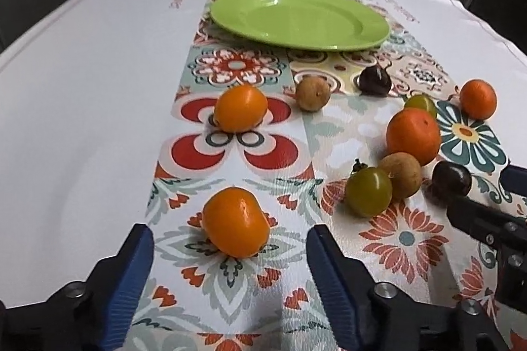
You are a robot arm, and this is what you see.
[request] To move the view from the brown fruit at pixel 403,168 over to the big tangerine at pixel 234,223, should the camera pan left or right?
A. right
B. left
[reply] B
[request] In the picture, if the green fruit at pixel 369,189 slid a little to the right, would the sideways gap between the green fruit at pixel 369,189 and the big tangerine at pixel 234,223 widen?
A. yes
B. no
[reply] A
